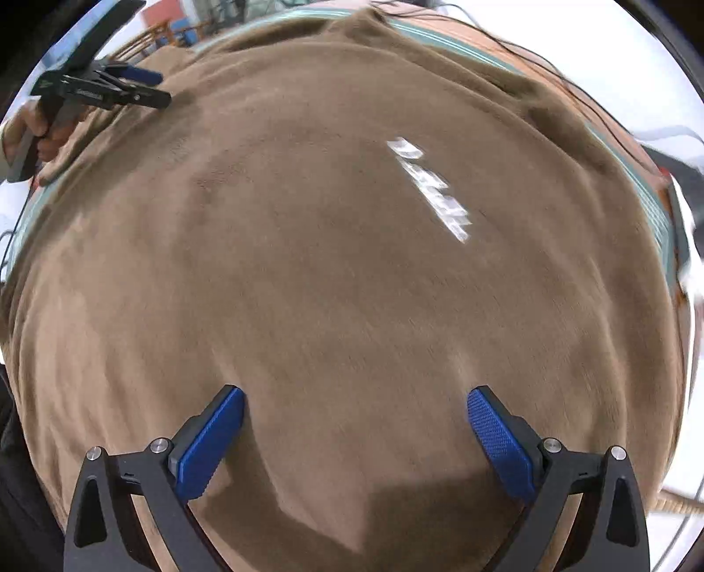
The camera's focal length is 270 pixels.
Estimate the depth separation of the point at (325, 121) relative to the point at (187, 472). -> 10 centimetres
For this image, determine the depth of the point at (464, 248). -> 13 centimetres
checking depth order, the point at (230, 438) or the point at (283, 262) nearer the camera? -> The point at (230, 438)
